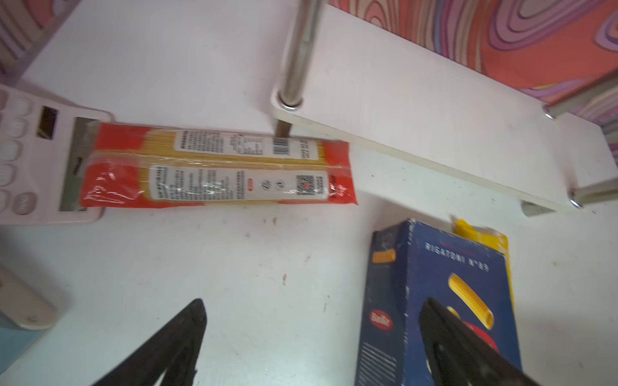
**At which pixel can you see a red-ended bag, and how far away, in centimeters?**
217,167, 23.6 cm

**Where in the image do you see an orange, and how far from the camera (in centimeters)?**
The camera can't see the orange from here.

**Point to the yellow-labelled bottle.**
I'd need a view that shows the yellow-labelled bottle, and this one doesn't.

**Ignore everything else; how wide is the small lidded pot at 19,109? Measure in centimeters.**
I can't see the small lidded pot here.

